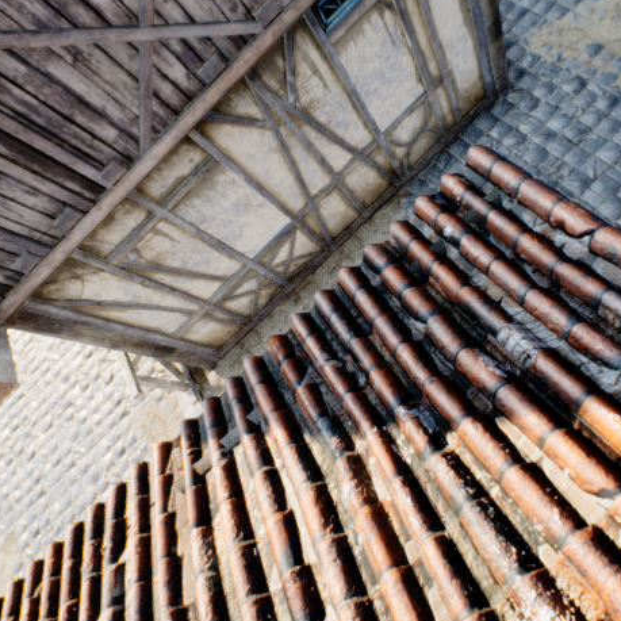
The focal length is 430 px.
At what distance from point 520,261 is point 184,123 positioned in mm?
2848

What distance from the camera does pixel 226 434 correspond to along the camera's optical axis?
2.38 meters

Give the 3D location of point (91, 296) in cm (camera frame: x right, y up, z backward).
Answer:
(-220, 16, -466)

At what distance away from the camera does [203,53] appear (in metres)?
3.18

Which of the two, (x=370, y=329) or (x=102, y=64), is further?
(x=102, y=64)

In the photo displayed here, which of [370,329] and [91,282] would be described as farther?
[91,282]

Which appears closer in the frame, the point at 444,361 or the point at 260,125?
the point at 444,361

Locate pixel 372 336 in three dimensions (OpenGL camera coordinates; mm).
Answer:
(303, -116, -2042)

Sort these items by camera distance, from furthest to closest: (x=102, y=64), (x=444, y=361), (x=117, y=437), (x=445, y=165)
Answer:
1. (x=117, y=437)
2. (x=445, y=165)
3. (x=102, y=64)
4. (x=444, y=361)

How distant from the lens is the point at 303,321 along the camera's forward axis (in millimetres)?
2363

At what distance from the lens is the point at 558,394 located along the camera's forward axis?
1.39m

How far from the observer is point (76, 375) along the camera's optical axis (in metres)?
8.19

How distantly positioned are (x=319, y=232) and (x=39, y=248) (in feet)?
10.2

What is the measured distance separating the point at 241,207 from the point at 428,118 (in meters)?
2.60

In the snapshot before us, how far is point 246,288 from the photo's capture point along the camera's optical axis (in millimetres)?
5820

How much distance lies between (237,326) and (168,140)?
3.25 m

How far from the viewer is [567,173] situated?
480 centimetres

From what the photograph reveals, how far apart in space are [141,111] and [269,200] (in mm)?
1794

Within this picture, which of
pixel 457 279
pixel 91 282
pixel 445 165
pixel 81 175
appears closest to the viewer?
pixel 457 279

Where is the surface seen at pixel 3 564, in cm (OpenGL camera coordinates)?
(-485, -403, -775)

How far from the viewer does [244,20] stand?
10.3 feet

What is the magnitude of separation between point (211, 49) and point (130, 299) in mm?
2803

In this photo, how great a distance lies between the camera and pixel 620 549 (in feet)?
3.62
